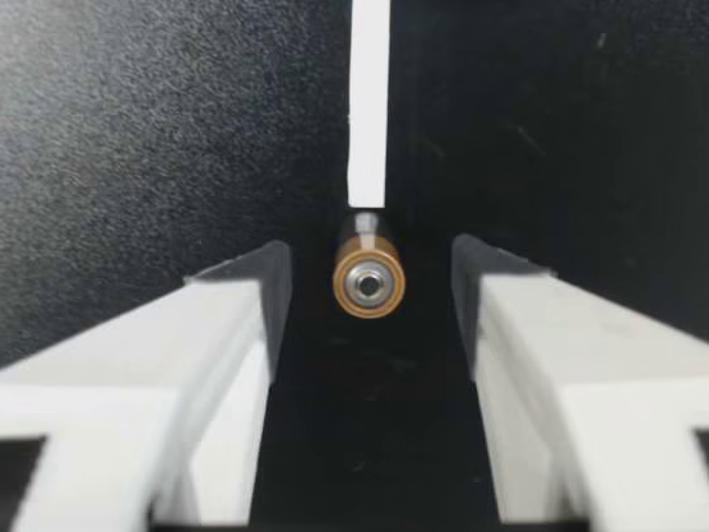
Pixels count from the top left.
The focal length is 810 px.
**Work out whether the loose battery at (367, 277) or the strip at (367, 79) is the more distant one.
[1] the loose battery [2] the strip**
2

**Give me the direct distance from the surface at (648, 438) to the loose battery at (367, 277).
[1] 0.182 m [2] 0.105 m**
2

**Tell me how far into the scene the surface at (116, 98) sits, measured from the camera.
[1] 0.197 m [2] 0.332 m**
1

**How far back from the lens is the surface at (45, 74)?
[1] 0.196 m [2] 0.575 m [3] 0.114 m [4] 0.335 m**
1

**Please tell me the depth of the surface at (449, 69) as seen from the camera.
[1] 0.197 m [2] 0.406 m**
1

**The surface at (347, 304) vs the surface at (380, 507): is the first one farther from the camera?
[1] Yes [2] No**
2

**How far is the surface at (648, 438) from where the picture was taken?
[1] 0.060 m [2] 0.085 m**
1

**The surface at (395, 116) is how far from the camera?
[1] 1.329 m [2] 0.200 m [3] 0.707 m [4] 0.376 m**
2

